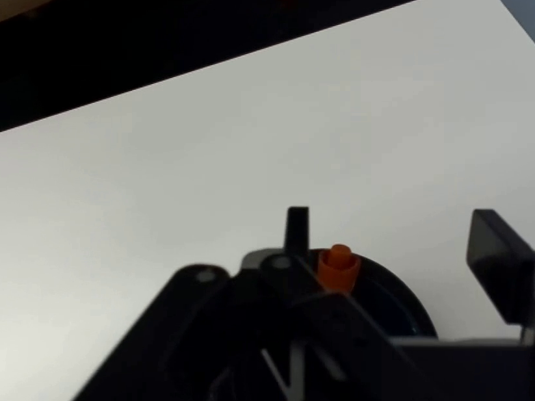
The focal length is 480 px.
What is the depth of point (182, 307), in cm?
10.4
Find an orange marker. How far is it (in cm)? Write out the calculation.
Location: (340, 262)
Edge pixels: (318, 264), (358, 271)
Size in pixels = √((358 - 318)² + (271 - 264)²) = 41 px
Real size ≈ 1.8 cm
Distance from the camera = focal length × real size / size in pixels = 480 × 1.8 / 41 = 21.1 cm
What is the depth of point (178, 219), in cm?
31.6
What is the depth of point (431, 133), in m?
0.369
